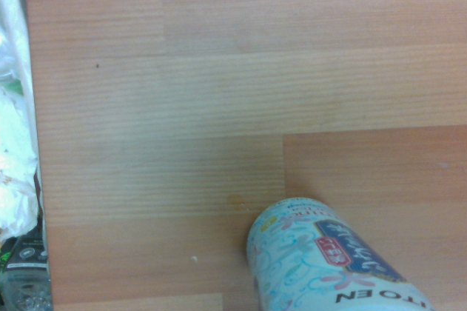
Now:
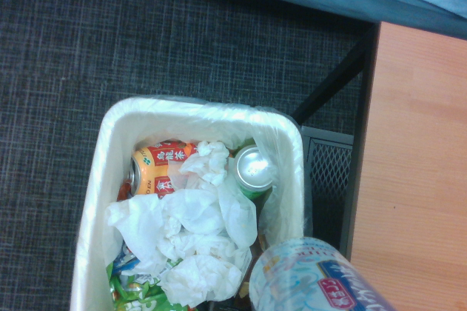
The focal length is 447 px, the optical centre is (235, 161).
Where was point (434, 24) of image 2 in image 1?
out of view
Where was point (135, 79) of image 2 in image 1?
out of view
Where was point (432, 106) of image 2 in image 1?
out of view
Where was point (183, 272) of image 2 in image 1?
out of view
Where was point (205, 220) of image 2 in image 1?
out of view
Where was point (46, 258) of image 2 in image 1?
out of view
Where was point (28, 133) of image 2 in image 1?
out of view
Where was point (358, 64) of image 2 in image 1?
out of view
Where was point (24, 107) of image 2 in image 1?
out of view
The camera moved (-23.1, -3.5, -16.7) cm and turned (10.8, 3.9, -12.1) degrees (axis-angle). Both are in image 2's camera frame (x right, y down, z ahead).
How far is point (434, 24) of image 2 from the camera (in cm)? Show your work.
Same point in image 1: out of view, so can't triangulate
Depth by eye ≈ 75.0 cm
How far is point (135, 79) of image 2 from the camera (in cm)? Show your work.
Same point in image 1: out of view, so can't triangulate
Depth by eye ≈ 80.7 cm
